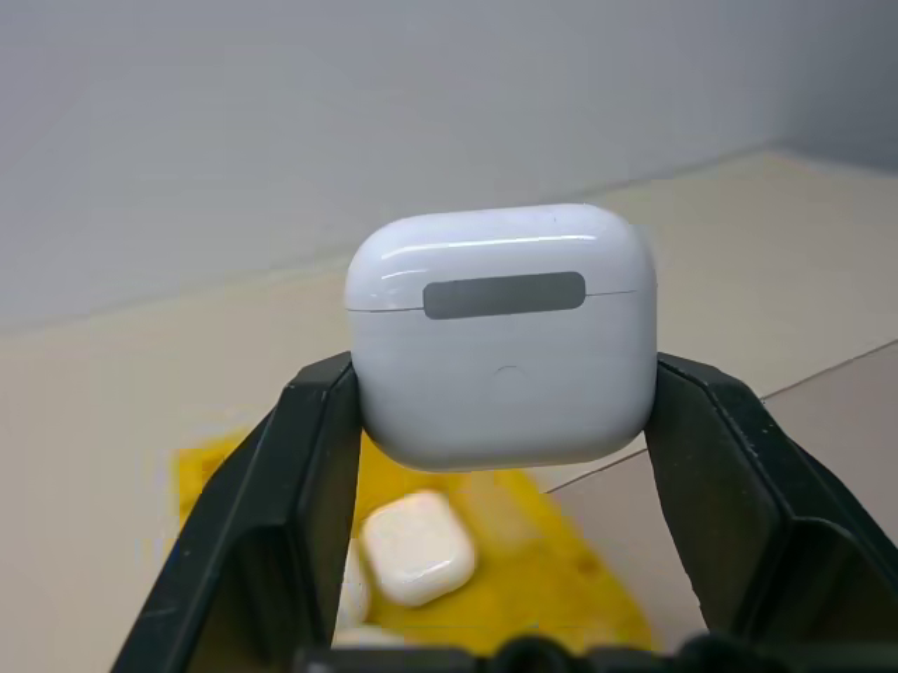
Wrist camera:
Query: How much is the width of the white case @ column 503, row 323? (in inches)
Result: From the image, the width of the white case @ column 503, row 323 is estimated at 1.8 in.
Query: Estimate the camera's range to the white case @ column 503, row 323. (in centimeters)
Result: The distance from the camera to the white case @ column 503, row 323 is 8.4 cm.
